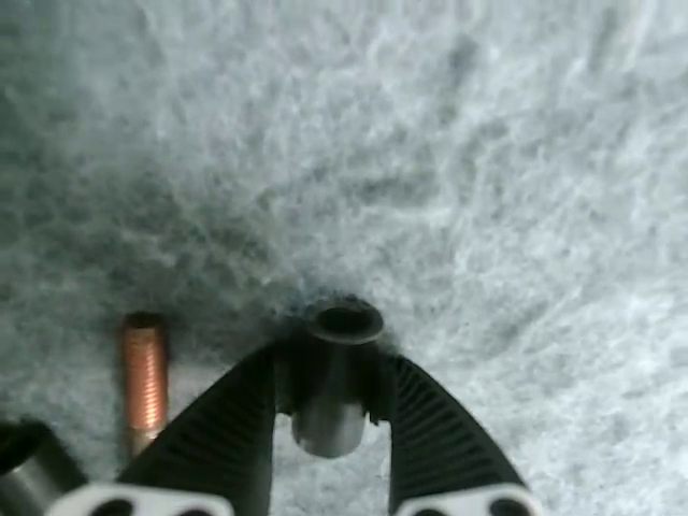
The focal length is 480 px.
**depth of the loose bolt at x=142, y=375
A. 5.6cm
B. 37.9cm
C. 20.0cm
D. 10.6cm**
D

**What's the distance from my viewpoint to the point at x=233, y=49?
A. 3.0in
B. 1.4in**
A

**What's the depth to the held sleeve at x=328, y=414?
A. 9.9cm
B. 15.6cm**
A

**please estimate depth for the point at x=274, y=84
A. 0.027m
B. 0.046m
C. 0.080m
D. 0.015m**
C

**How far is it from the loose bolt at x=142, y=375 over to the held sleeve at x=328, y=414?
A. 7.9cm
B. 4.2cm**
B

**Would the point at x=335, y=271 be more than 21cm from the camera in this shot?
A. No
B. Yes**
A

